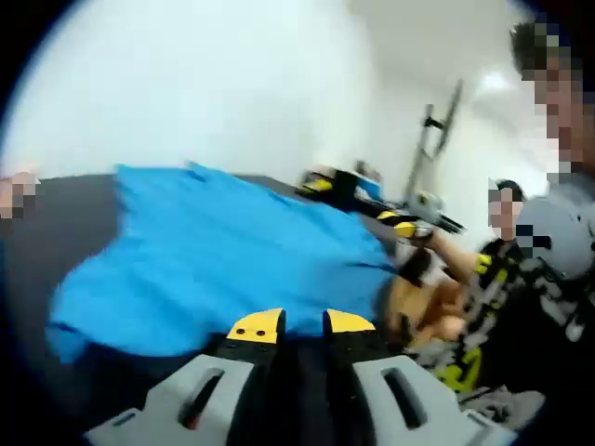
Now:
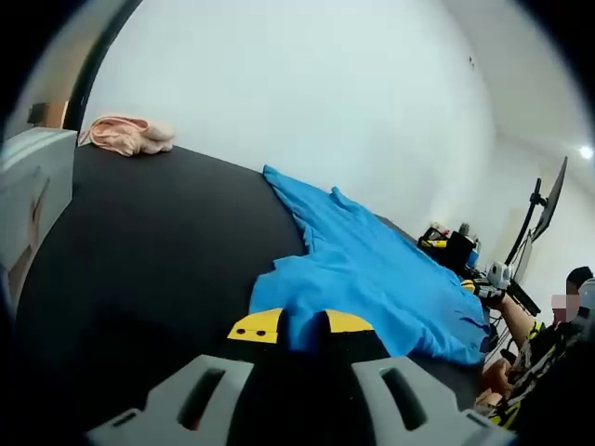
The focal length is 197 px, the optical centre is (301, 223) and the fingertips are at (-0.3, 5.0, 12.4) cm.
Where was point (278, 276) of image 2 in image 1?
[83, 276]
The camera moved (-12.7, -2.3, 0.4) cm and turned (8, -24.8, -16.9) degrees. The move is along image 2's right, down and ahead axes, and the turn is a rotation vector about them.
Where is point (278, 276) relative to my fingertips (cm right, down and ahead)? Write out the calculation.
In image 1: (83, 276)
Lens distortion: too large to triangulate
Depth by eye ≈ 15.2 cm
Right of the camera ≈ -1.9 cm
Down from the camera ≈ 4.2 cm
From the fingertips = (right, down, depth) − fingertips = (-1.9, 4.2, 15.2) − (-0.3, 5.0, 12.4) = (-1.6, -0.8, 2.8) cm
Between the fingers? no
